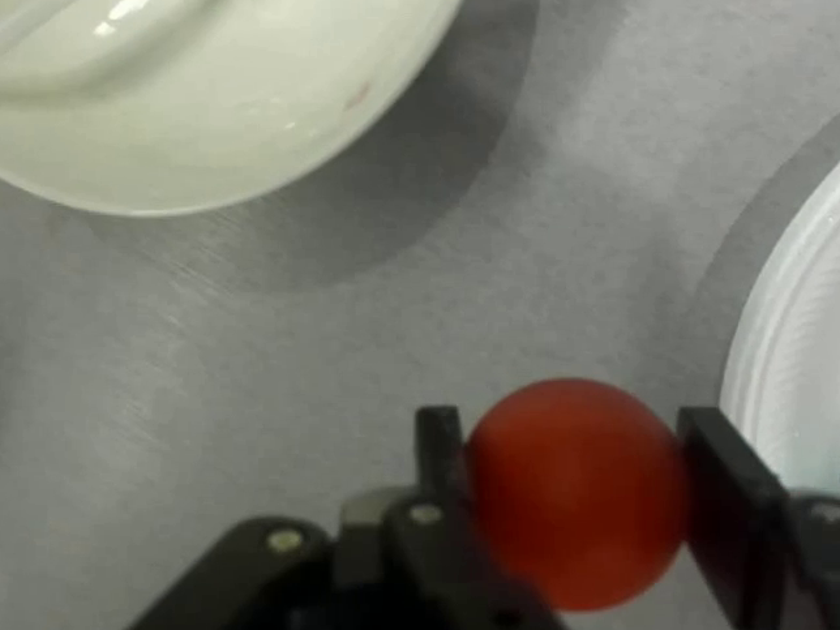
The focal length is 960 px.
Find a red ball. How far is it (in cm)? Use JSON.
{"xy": [571, 451], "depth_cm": 15.6}
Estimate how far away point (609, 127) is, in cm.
27.2
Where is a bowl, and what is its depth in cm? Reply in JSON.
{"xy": [211, 73], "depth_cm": 28.1}
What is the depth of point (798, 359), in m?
0.254
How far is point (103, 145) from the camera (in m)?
0.262
